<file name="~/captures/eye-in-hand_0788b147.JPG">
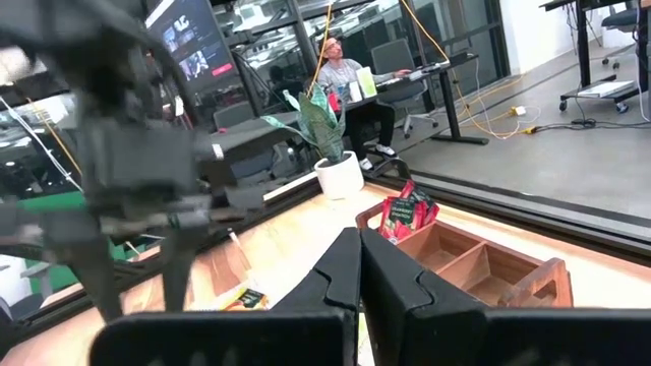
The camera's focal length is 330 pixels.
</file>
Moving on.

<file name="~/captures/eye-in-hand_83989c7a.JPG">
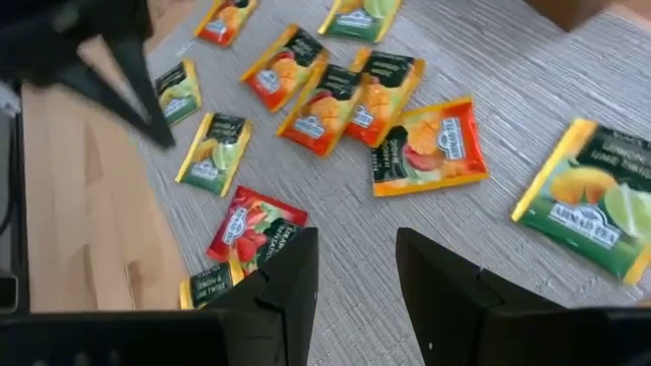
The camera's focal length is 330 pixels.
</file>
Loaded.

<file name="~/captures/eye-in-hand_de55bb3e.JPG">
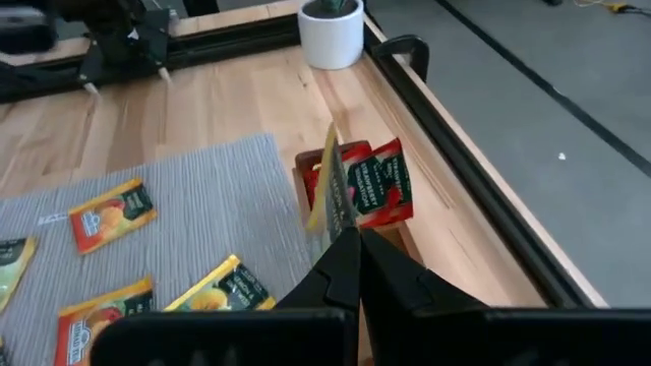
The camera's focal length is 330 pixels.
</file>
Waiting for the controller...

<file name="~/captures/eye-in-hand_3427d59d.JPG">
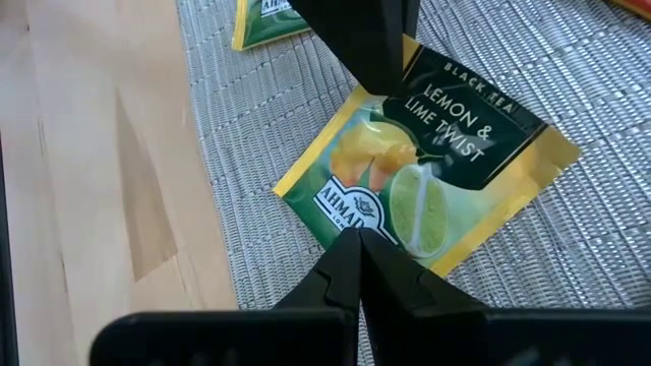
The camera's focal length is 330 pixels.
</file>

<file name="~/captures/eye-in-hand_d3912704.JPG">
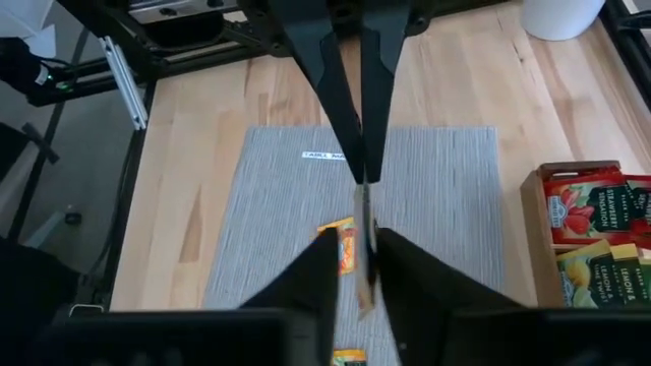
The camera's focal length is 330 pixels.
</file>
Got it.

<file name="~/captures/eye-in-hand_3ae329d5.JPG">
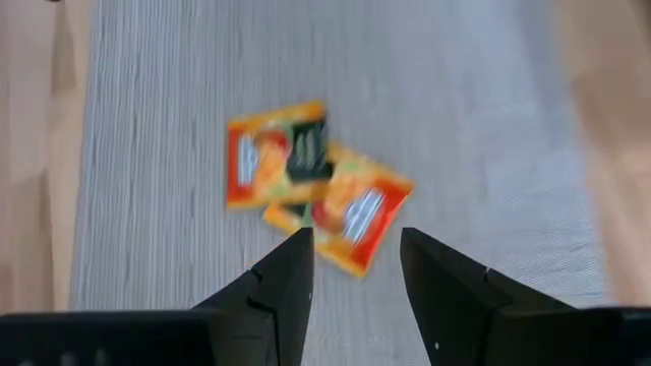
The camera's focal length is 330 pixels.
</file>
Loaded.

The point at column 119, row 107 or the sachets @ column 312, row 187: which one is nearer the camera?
the sachets @ column 312, row 187

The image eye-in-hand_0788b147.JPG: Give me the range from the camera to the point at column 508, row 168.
approximately 237 cm

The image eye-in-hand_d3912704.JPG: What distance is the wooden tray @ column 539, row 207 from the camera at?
approximately 34 cm

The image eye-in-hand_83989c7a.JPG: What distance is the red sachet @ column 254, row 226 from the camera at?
approximately 27 cm

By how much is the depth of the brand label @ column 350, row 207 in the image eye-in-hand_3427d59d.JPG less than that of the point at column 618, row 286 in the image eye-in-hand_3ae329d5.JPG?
6 cm

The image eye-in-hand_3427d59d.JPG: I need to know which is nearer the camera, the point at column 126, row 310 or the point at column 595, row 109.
the point at column 595, row 109

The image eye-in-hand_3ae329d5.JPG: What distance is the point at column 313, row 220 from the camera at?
approximately 21 cm

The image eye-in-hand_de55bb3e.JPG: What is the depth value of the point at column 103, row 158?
approximately 40 cm

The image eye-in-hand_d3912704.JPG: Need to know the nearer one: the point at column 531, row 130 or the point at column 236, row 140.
the point at column 531, row 130

